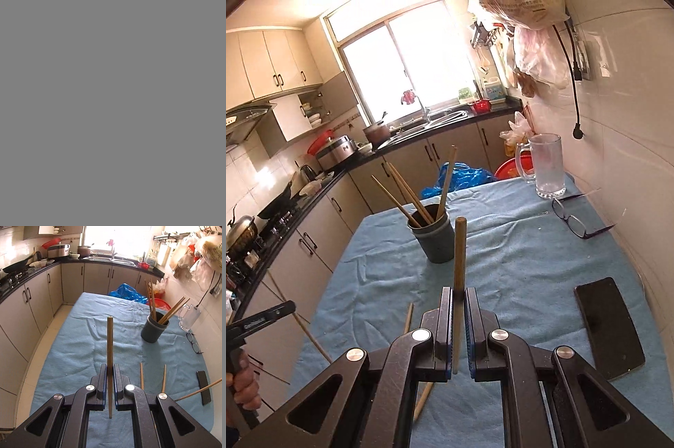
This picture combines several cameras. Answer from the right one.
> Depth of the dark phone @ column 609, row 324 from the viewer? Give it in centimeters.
About 21.2cm.
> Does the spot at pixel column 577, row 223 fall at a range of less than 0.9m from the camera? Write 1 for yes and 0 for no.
1
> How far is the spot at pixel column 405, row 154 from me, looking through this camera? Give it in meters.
About 1.508m.
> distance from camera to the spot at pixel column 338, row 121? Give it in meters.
About 1.795m.
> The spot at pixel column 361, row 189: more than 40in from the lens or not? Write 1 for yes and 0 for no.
1
